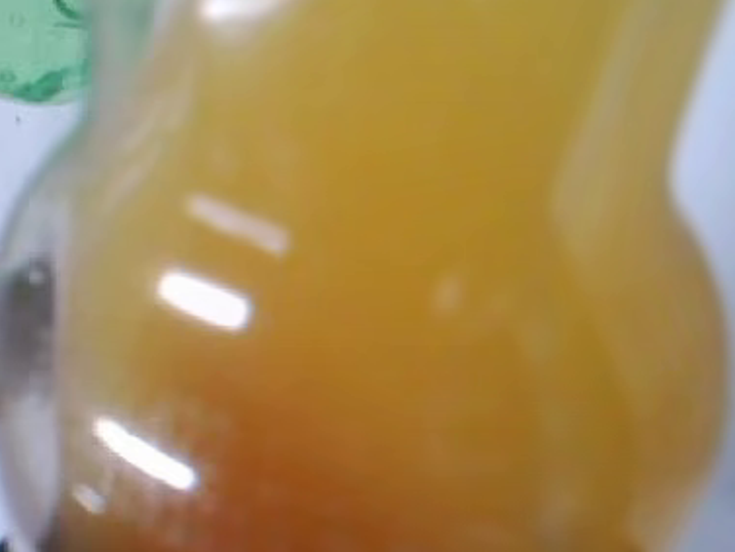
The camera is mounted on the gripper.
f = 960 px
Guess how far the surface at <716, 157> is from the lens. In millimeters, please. 169mm
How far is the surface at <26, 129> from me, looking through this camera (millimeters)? 339mm
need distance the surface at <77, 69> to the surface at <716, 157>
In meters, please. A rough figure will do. 0.18m
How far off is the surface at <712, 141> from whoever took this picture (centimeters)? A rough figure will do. 17cm
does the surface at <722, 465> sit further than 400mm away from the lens No
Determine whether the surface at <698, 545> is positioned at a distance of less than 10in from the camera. Yes
